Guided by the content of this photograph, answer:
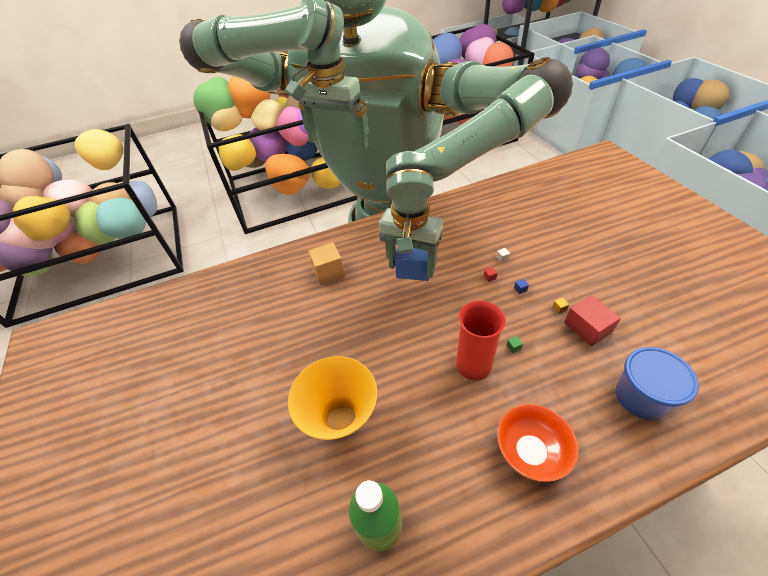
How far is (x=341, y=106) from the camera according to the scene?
0.766 metres

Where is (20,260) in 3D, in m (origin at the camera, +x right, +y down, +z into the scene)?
(-1.613, -0.122, 1.798)

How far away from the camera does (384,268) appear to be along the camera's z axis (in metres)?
0.969

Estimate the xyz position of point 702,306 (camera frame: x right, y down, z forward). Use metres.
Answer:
(0.654, 0.038, 0.832)

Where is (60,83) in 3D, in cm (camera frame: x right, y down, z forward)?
(-226.6, -143.2, 283.8)

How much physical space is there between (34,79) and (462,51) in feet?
9.532

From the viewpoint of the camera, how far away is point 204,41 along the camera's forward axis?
758 millimetres

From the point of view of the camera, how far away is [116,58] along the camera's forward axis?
2.864m

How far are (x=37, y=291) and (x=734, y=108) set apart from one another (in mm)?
3945

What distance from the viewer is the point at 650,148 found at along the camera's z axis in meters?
2.265

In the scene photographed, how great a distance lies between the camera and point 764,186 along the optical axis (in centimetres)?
165.1

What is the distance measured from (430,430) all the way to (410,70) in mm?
782

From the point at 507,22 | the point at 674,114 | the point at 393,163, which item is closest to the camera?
the point at 393,163

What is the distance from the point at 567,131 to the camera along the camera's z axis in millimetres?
2525

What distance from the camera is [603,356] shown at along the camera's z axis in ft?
2.536

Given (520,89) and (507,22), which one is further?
(507,22)

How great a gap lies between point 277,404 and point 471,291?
1.540 feet

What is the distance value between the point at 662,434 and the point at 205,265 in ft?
6.863

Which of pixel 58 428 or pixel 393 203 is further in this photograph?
pixel 58 428

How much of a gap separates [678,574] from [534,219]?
1.106 meters

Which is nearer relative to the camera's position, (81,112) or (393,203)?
(393,203)

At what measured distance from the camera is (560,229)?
1015 mm

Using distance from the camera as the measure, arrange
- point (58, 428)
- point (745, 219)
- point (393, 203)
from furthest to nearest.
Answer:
1. point (745, 219)
2. point (58, 428)
3. point (393, 203)
